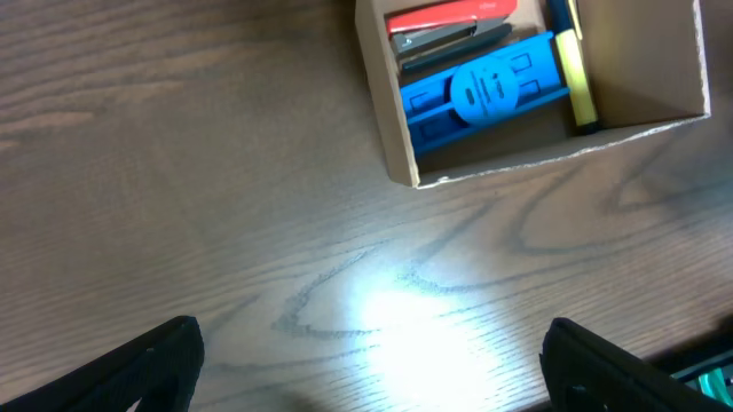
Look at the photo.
Query: If only the right half of the picture were kept, would the blue magnetic whiteboard duster be cropped out?
Result: no
Query: After a pan to centre the blue magnetic whiteboard duster that goes twice as far as needed, on which side of centre does the blue magnetic whiteboard duster end up, left or right?
Result: left
